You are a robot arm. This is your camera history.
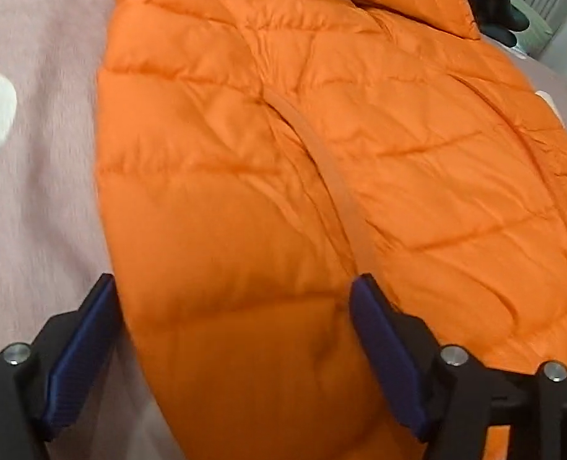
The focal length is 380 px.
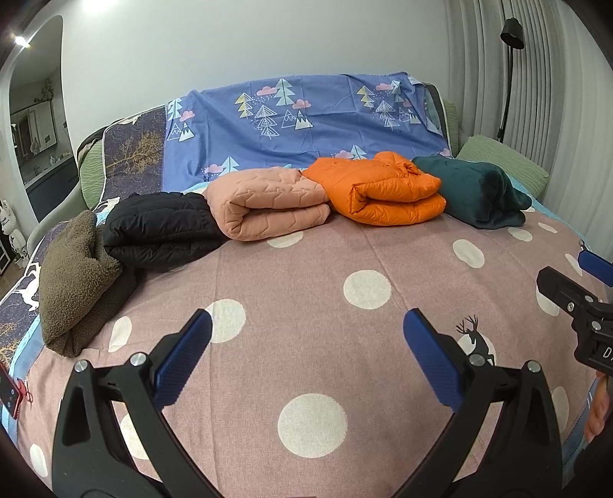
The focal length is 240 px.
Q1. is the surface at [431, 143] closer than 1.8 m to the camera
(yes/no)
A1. Yes.

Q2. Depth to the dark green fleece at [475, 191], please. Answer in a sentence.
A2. It's roughly 0.383 m from the lens.

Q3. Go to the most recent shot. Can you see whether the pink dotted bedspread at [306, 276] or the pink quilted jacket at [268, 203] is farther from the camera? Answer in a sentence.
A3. The pink quilted jacket is further.

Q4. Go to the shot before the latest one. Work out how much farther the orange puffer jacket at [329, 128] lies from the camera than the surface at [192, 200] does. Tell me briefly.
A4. Close to 0.053 m.

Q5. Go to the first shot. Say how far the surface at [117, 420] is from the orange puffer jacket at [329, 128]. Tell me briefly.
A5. Straight line: 0.152 m.

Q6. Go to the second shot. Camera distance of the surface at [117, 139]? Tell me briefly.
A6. Looks like 0.905 m.

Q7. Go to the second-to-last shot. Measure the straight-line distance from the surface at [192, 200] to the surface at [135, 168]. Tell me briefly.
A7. Somewhere around 0.025 m.

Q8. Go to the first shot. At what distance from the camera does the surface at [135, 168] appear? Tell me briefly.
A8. Close to 0.128 m.

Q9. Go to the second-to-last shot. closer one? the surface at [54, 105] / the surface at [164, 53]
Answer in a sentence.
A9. I'd say the surface at [54, 105].

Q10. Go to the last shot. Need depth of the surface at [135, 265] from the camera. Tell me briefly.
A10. Somewhere near 0.320 m.

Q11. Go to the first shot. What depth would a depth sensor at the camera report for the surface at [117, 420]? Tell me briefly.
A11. Roughly 0.098 m from the viewpoint.

